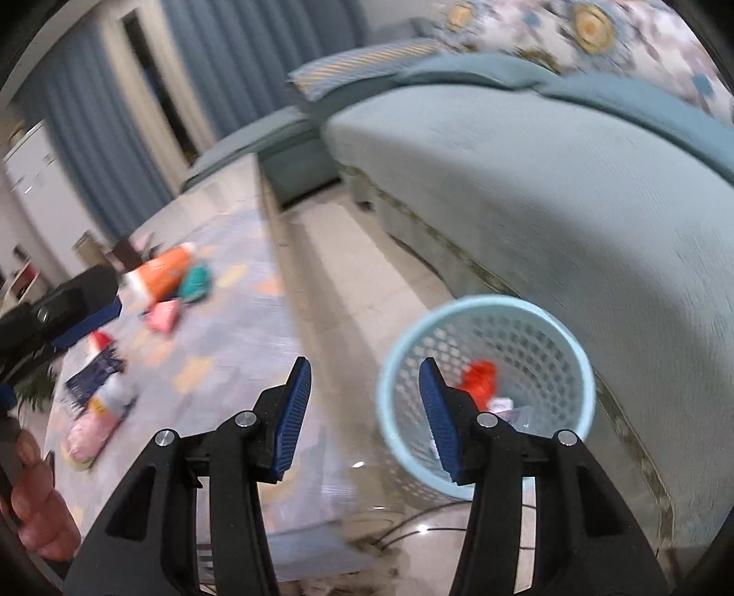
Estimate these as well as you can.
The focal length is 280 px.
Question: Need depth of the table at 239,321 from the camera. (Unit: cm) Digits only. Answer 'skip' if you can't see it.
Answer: 28.2

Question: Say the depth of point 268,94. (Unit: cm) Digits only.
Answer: 172.0

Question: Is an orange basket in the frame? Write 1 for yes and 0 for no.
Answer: 0

